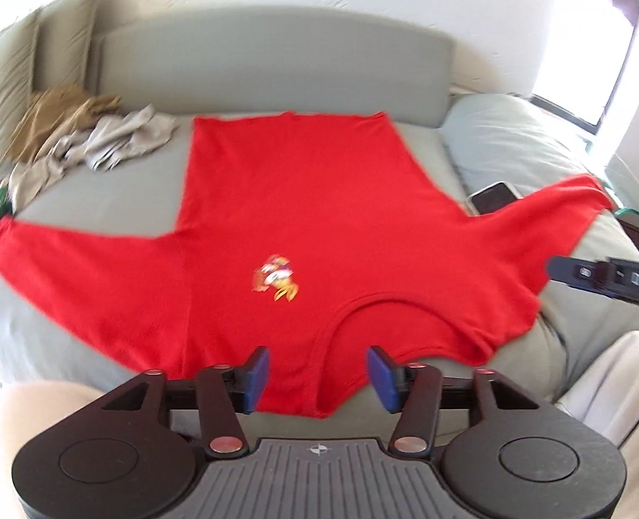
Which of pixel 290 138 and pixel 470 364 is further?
pixel 290 138

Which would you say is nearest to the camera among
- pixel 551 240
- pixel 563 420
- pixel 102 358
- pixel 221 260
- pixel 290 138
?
pixel 563 420

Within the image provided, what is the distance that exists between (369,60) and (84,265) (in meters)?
0.66

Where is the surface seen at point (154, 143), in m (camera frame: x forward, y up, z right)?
(0.481, 0.212, -0.295)

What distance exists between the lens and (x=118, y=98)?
57.6 cm

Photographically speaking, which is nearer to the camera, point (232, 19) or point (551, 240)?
point (551, 240)

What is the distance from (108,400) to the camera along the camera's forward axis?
0.06 meters

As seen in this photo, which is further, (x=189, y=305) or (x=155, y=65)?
(x=155, y=65)

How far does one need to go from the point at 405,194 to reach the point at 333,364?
0.29 metres

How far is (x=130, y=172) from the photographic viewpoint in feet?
1.42

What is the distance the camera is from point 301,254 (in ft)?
1.05

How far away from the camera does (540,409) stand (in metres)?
0.06

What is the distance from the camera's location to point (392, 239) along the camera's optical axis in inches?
13.86

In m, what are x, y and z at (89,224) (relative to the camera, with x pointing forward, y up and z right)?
(0.341, 0.053, -0.311)

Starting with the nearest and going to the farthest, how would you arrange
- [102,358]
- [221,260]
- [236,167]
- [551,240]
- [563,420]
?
1. [563,420]
2. [102,358]
3. [221,260]
4. [551,240]
5. [236,167]

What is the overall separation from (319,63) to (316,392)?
0.65 metres

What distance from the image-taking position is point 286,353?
9.32 inches

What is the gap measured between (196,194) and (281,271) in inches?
7.45

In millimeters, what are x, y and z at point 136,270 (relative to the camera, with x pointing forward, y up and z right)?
(272, -9, -180)

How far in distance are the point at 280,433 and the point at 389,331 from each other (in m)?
0.12

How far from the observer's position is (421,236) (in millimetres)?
359

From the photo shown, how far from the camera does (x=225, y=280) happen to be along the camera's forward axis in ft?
0.92

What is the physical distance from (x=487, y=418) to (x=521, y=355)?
0.27 meters
